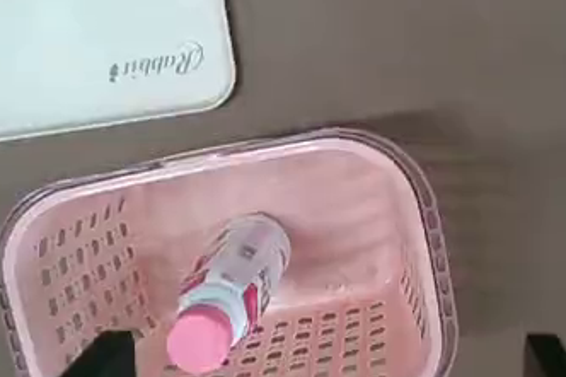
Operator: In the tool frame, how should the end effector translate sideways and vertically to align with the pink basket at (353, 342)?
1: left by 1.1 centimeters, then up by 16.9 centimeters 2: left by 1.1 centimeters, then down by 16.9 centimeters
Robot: 2
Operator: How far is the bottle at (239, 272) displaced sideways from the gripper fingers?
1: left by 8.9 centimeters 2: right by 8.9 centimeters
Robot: 1
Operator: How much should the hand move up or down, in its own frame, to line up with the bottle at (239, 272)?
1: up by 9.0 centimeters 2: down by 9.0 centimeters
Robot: 2
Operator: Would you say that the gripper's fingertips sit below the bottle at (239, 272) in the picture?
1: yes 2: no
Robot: 1
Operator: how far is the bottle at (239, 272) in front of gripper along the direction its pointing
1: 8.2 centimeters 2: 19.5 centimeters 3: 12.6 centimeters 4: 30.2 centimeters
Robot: 4
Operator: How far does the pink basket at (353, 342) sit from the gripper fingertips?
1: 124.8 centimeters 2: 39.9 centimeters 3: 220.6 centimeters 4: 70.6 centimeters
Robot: 2
